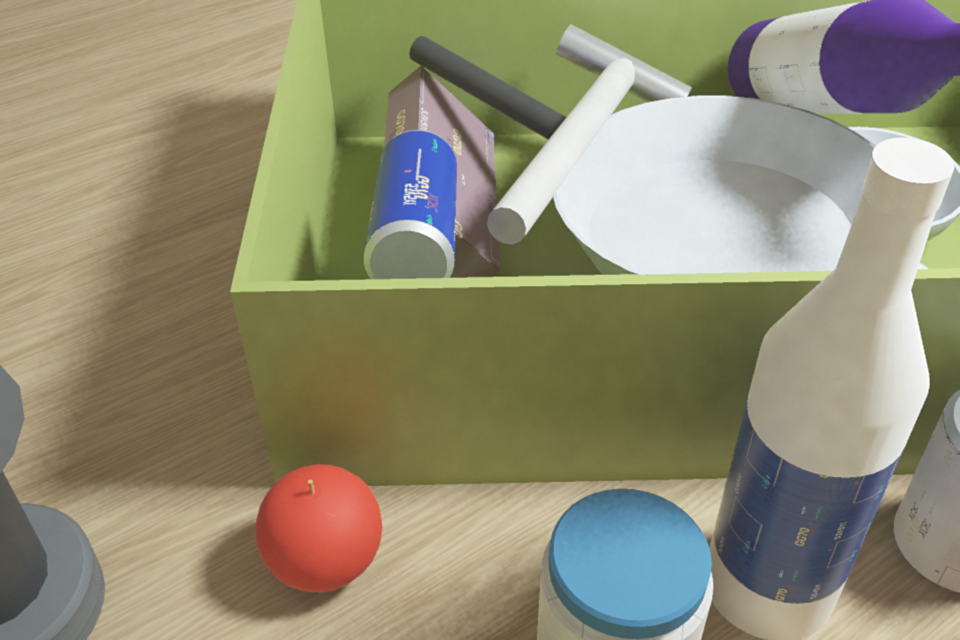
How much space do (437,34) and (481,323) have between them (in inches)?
15.57

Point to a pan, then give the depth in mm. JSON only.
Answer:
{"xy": [694, 179], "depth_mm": 790}

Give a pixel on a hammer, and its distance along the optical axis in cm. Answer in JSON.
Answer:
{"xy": [578, 127], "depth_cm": 71.4}

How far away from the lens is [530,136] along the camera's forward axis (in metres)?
0.943

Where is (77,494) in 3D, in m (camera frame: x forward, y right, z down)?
(0.660, -0.257, 0.111)

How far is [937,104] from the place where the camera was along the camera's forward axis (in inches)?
36.69

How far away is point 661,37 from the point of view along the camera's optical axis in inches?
34.66

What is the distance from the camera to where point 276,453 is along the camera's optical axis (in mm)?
639

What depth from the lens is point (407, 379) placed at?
0.595 metres

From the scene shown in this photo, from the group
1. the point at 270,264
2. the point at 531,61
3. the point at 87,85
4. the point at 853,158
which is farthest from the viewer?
the point at 87,85

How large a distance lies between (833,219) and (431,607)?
0.397 m

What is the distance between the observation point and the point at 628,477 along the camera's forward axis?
2.173 feet

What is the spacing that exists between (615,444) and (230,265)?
356mm

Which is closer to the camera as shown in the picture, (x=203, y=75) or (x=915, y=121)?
(x=915, y=121)

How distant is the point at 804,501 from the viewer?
496 mm

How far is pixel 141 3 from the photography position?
3.746 ft

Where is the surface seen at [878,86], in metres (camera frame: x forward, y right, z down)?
(0.668, 0.258, -0.151)

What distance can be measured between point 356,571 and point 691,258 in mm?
315

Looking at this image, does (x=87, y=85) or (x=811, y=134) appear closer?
(x=811, y=134)
